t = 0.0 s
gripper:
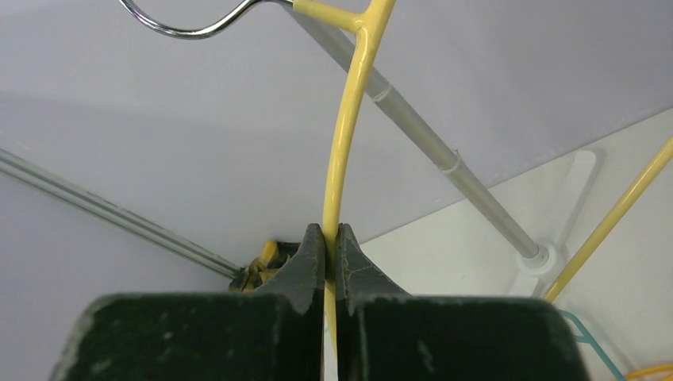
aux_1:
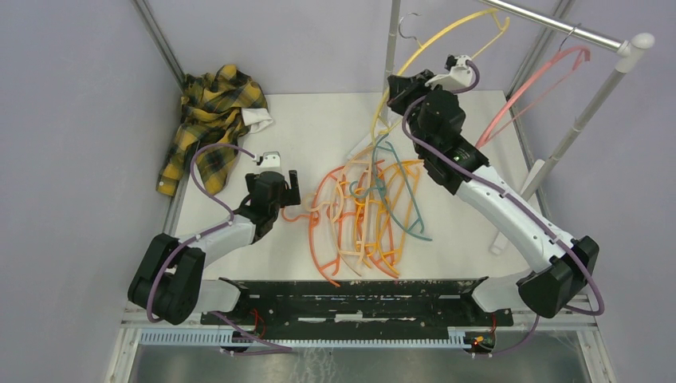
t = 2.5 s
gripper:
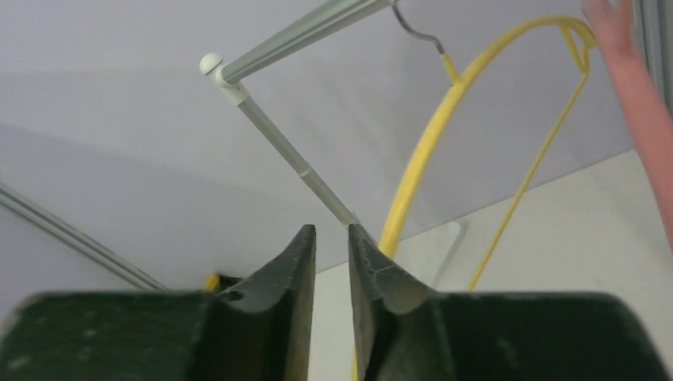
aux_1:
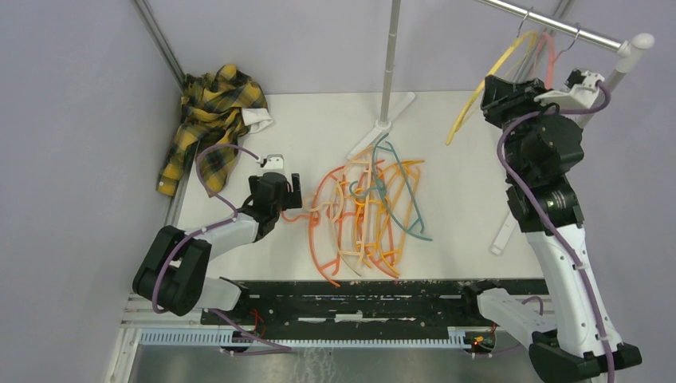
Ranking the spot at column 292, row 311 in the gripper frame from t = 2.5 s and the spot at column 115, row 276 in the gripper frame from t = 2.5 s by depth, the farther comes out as the spot at column 115, row 276 in the gripper frame from t = 2.5 s.
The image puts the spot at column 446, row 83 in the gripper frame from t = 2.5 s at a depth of 57.5 cm.
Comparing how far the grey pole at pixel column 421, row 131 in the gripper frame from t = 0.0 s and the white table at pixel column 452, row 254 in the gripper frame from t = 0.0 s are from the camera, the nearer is the grey pole.
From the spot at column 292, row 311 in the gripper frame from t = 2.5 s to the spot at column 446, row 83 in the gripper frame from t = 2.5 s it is 58.3 cm.
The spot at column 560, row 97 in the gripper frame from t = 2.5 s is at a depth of 57.8 cm.
